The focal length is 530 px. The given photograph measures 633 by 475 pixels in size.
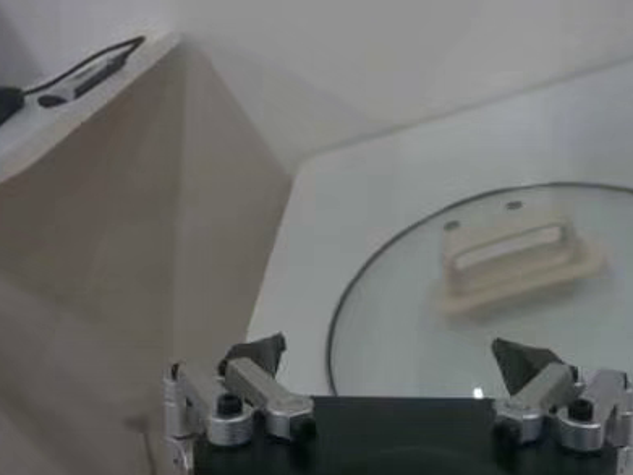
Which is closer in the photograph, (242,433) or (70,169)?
(242,433)

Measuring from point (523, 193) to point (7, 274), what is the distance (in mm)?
832

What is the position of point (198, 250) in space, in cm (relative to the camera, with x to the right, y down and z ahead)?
(-17.7, 1.9, 83.3)

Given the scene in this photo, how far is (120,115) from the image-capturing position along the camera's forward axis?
71.6 cm

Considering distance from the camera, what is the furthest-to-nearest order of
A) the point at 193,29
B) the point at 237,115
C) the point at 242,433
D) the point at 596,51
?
the point at 237,115 → the point at 193,29 → the point at 596,51 → the point at 242,433

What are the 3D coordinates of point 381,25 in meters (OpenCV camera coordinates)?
(0.075, -0.244, 0.598)

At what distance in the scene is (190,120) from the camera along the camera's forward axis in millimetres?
706

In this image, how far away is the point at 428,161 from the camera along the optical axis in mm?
564

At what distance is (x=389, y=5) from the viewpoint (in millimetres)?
584

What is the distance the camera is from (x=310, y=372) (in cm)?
38.9

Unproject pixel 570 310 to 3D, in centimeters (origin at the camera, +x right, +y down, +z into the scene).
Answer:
(16.6, 4.8, 33.5)

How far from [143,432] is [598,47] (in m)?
1.068

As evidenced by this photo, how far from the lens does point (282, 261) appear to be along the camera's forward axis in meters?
0.521

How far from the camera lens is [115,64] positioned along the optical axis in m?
0.490

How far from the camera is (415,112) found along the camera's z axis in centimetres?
65.0

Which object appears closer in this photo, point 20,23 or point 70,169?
point 20,23

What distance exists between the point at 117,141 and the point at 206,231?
17.3 cm

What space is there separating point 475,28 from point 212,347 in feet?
2.196

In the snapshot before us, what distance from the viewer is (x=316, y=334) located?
419 mm

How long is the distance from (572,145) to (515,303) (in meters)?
0.207

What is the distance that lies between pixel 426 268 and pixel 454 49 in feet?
1.021

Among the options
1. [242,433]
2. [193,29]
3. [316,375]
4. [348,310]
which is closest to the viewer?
[242,433]

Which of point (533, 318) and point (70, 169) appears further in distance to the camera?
point (70, 169)
